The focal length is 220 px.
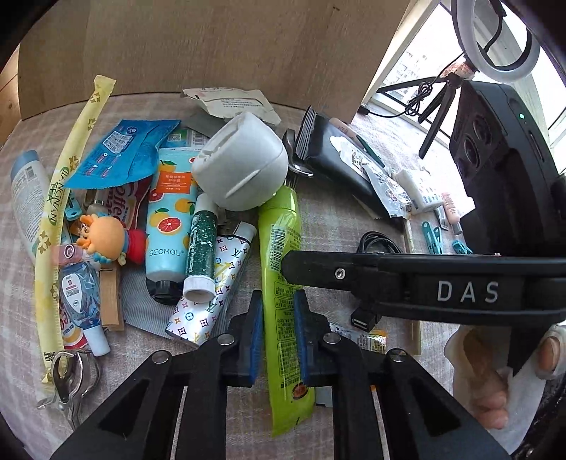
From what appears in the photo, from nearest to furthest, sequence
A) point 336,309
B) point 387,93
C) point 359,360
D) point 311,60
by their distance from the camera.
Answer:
point 359,360
point 336,309
point 311,60
point 387,93

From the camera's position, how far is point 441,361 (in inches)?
6.10

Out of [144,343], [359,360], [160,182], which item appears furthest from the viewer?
[160,182]

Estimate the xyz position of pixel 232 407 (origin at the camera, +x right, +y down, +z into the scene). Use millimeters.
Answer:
(-28, 100, 99)

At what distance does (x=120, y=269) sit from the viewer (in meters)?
0.109

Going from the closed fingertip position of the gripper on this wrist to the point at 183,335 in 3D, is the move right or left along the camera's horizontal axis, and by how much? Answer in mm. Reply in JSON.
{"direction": "left", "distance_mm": 45}

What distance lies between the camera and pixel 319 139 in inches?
6.57

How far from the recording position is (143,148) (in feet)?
0.412

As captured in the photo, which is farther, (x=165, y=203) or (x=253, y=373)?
(x=165, y=203)

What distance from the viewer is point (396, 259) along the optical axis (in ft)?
0.203

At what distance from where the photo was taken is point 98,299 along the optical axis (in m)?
0.086

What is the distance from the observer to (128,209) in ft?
0.407

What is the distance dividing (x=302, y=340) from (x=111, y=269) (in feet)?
0.363

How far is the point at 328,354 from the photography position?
0.237ft

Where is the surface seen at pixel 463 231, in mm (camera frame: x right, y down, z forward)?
(307, -14, 265)

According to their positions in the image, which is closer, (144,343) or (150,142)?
(144,343)

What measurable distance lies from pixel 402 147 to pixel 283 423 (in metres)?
0.391

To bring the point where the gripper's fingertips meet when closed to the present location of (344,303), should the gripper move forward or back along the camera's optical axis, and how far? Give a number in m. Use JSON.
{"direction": "forward", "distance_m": 0.020}

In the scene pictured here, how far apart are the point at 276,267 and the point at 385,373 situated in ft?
0.255

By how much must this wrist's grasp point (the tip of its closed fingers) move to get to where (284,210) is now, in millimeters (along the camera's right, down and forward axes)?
(4, -53, 2)

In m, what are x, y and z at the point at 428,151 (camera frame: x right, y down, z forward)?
(0.318, -0.188, 0.353)

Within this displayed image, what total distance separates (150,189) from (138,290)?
6.5cm

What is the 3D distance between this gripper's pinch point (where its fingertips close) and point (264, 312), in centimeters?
2.4

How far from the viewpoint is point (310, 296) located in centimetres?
14.5

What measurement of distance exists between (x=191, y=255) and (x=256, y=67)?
0.222 metres

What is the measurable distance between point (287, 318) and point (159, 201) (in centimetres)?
10.3

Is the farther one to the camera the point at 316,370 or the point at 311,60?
the point at 311,60
